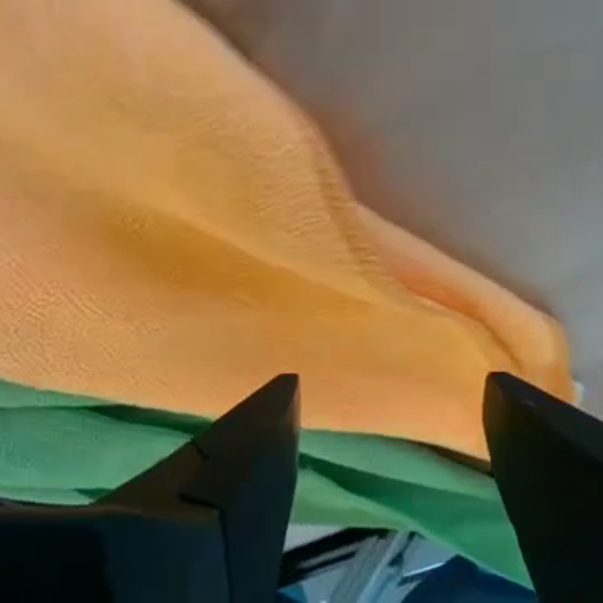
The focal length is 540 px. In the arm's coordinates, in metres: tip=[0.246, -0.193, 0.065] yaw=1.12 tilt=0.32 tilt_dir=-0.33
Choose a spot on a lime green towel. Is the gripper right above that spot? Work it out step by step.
Lime green towel: pixel (46, 444)
Going straight down, the gripper lands at: (365, 271)
Error right in the picture ≈ -0.118 m
Error up in the picture ≈ -0.084 m
Picture right, in the arm's axes = (cos(yaw), sin(yaw)) = (cos(1.12), sin(1.12)) = (0.436, 0.900)
Picture up, in the arm's axes = (-sin(yaw), cos(yaw)) = (-0.900, 0.436)
Move = error right × picture right + error up × picture up = -0.118 × (0.436, 0.900) + (-0.084) × (-0.900, 0.436) = (0.024, -0.143) m
Target = tip + move = (0.246, -0.193) + (0.024, -0.143) = (0.270, -0.336) m
Length of the move = √(0.024² + (-0.143)²) = 0.145 m
Lined up (within 0.02 m)? 0.145 ≥ 0.02, so no
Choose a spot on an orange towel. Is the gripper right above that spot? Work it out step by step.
Orange towel: pixel (129, 233)
Going straight down, the gripper lands at: (365, 271)
Error right in the picture ≈ -0.065 m
Error up in the picture ≈ 0.006 m
Picture right, in the arm's axes = (cos(yaw), sin(yaw)) = (cos(1.12), sin(1.12)) = (0.436, 0.900)
Picture up, in the arm's axes = (-sin(yaw), cos(yaw)) = (-0.900, 0.436)
Move = error right × picture right + error up × picture up = -0.065 × (0.436, 0.900) + 0.006 × (-0.900, 0.436) = (-0.034, -0.056) m
Target = tip + move = (0.246, -0.193) + (-0.034, -0.056) = (0.212, -0.249) m
Length of the move = √((-0.034)² + (-0.056)²) = 0.066 m
Lined up (within 0.02 m)? 0.066 ≥ 0.02, so no
